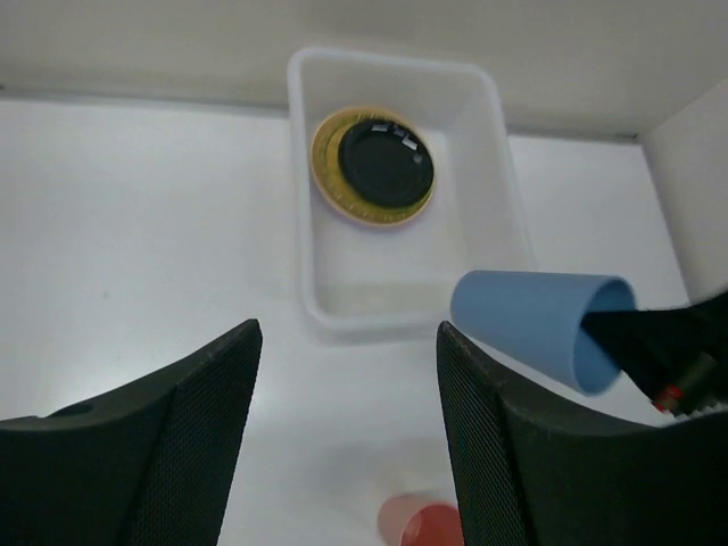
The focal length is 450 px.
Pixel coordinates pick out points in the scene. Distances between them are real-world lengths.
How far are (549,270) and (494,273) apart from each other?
40.3 cm

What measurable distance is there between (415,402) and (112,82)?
0.624m

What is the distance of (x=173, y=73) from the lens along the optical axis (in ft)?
2.057

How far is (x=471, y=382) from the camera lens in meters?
0.101

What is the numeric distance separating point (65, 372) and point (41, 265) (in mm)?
140

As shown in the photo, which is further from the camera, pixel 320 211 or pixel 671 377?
pixel 320 211

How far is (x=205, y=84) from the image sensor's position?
2.148ft

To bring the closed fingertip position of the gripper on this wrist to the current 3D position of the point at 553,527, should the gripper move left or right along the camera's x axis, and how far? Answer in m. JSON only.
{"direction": "right", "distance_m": 0.033}

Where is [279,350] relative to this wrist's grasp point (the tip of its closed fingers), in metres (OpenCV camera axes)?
(-0.107, 0.081, 0.445)

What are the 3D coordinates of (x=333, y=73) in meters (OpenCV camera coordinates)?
(-0.043, -0.288, 0.629)

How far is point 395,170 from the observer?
2.239 ft

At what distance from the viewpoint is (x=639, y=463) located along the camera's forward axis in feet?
0.146

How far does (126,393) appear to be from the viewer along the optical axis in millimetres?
87

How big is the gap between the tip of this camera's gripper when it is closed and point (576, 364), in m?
0.252

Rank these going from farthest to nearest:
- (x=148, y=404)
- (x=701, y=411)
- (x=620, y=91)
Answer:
(x=620, y=91)
(x=701, y=411)
(x=148, y=404)

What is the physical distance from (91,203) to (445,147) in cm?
54.3

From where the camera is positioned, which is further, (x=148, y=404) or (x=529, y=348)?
(x=529, y=348)

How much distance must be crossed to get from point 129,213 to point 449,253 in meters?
0.466

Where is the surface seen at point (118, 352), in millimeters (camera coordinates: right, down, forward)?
(-302, 92, 546)

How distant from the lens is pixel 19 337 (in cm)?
52.5

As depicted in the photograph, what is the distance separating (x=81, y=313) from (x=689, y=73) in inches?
38.97

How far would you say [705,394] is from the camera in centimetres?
27.3

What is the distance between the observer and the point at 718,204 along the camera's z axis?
76.8 cm

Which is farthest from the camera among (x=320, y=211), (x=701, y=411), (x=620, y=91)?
(x=620, y=91)

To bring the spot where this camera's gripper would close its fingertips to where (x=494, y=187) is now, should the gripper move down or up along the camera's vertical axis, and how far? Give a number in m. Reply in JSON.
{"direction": "up", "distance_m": 0.147}

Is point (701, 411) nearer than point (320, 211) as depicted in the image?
Yes

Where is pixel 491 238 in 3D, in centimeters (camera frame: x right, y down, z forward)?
(18.6, -5.7, 65.1)
